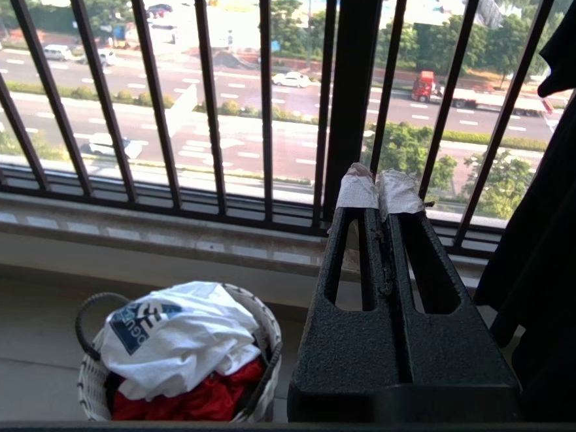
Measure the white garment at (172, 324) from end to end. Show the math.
Actual span ≈ 19.8 cm
Edge pixels: (159, 290), (196, 385)
Apparent span = √((196 - 159)² + (385 - 290)²) = 102 px
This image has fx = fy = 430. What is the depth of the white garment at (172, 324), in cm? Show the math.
Depth = focal length × actual span / apparent span = 430 × 19.8 / 102 = 83.5 cm
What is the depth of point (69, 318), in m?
1.244
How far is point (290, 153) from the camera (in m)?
1.079
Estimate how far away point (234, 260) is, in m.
1.139
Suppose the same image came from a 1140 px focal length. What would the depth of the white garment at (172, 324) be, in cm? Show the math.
Depth = focal length × actual span / apparent span = 1140 × 19.8 / 102 = 221.3 cm
